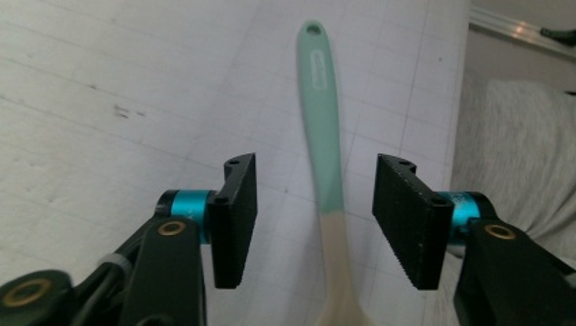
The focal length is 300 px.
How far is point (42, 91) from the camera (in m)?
0.145
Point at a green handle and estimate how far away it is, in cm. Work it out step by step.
Position in the image: (314, 57)
Edge pixels: (305, 118), (337, 114)
Size in pixels = √((337 - 305)² + (118 - 114)²) = 32 px
Physical size ≈ 1.7 cm
Distance from the camera = focal length × physical size / size in pixels = 300 × 1.7 / 32 = 15.9 cm
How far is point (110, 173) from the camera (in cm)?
13.4
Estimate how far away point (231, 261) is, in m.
0.074
